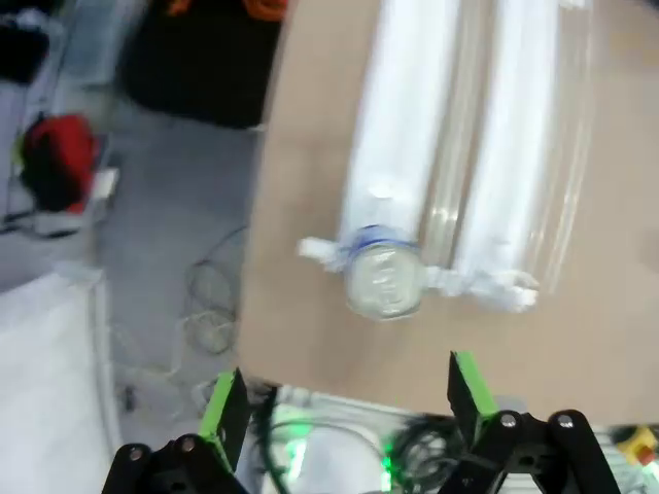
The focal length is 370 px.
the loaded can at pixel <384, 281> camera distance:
22.9 cm
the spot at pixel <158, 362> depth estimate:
146.7 cm
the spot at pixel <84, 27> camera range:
98.5 cm
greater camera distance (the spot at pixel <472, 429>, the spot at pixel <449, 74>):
The spot at pixel <449, 74>
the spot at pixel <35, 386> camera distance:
105.2 cm
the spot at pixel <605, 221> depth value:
35.0 cm
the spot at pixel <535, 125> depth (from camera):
32.8 cm
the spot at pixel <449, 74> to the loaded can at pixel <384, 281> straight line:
23.6 cm
